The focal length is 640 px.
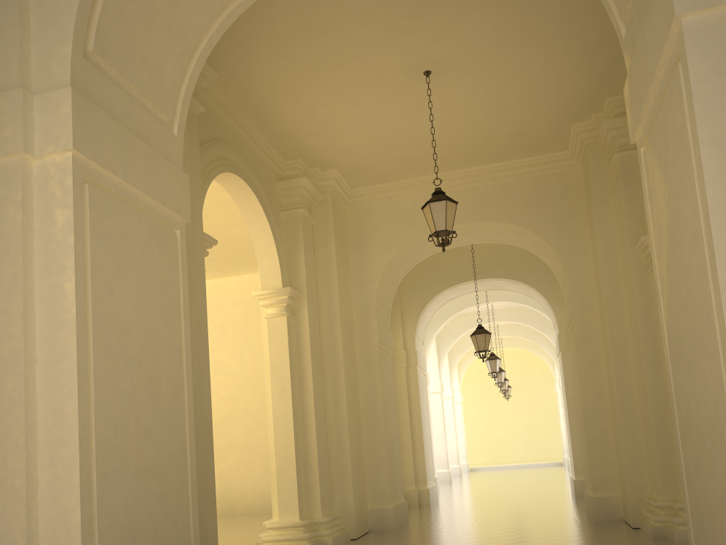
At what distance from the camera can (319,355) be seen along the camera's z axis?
11.1 m

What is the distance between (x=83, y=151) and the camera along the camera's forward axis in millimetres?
4327

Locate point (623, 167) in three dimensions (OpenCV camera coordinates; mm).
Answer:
(3965, -1559, 10090)

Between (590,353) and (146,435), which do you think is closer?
(146,435)

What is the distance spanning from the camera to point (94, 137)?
4474 mm

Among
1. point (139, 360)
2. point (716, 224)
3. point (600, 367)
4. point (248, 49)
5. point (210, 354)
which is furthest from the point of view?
point (210, 354)

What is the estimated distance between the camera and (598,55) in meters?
9.26

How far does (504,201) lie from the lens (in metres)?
12.3

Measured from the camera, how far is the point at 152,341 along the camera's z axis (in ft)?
15.6

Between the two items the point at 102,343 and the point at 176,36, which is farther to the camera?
the point at 176,36

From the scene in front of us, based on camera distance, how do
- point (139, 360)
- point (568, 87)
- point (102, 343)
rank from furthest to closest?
point (568, 87) > point (139, 360) > point (102, 343)

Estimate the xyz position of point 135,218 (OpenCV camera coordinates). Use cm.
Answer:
(-168, -39, 484)

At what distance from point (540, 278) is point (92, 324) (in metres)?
13.6

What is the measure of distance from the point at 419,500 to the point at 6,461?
13131 millimetres

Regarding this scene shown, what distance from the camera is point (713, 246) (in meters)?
3.14

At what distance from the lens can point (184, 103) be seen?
5.77 metres

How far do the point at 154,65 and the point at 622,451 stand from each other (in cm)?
859

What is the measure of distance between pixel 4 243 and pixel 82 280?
1.77 feet

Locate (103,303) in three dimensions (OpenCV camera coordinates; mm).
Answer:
(-1730, 207, 4271)

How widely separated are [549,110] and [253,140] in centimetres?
468

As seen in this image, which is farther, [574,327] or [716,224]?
[574,327]

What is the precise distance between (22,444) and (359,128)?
7.90 meters

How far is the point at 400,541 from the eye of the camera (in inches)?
387
